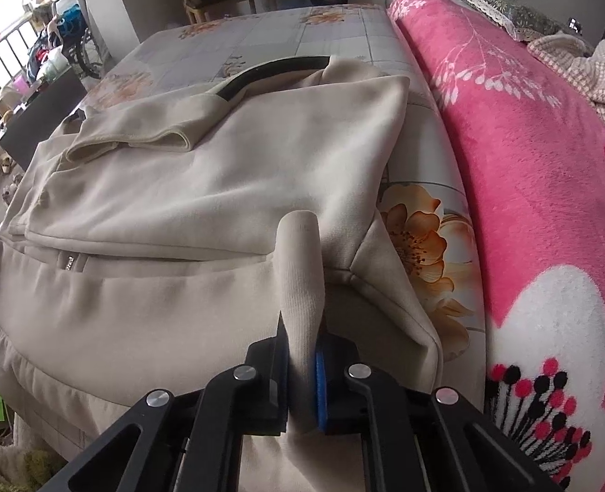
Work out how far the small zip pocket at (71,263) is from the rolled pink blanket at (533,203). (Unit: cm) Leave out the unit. 35.1
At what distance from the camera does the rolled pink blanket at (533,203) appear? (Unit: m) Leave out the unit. 0.143
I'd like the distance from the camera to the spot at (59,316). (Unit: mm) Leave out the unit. 154
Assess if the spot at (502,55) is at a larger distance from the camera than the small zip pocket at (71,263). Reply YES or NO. YES.
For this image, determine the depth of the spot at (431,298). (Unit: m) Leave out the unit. 0.137
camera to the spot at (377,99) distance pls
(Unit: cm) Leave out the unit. 20.7
